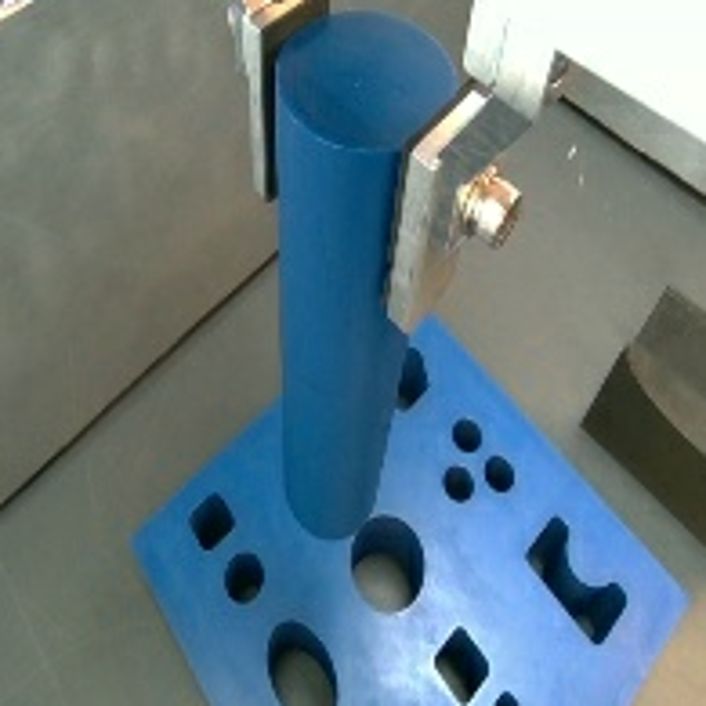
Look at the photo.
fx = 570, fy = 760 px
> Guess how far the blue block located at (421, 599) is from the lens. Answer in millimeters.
317 mm
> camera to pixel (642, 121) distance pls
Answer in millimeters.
565 mm
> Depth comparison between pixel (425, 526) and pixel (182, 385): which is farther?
pixel (182, 385)
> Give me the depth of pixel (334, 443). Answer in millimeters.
179 mm
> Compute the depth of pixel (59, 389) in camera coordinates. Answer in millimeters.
390 mm
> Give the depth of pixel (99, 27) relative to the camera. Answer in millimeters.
383 mm
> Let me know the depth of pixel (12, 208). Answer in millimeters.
362 mm
